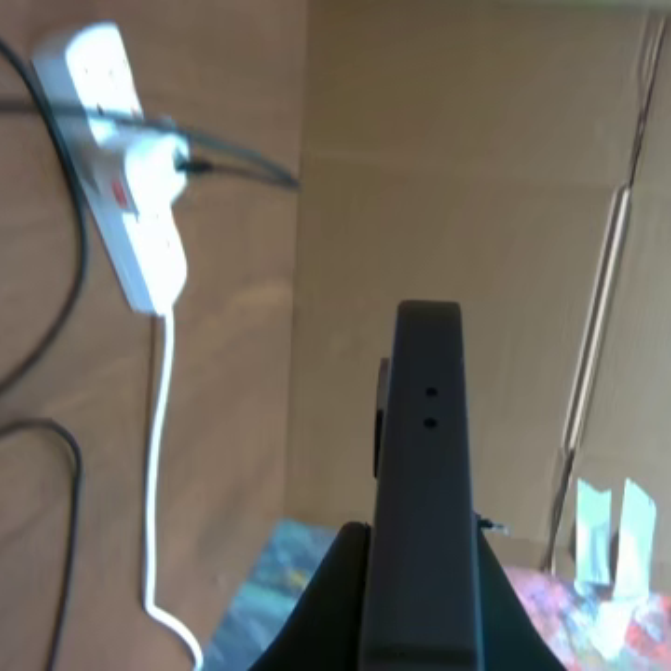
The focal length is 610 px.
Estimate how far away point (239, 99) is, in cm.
63.0
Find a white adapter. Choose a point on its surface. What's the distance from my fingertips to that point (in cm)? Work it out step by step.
Where the fingertips would meet: pixel (376, 551), depth ≈ 9.5 cm
White adapter: pixel (125, 157), depth ≈ 36.8 cm
Forward = object depth - fingertip depth = 36.8 - 9.5 = 27.3 cm
Right of the fingertips ≈ -15.6 cm
Down from the fingertips ≈ -14.3 cm
Total distance = sqrt(forward^2 + right^2 + down^2) = sqrt(27.3^2 + (-15.6)^2 + (-14.3)^2) = 34.5 cm
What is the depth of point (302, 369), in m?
0.95
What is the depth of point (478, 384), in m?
0.91
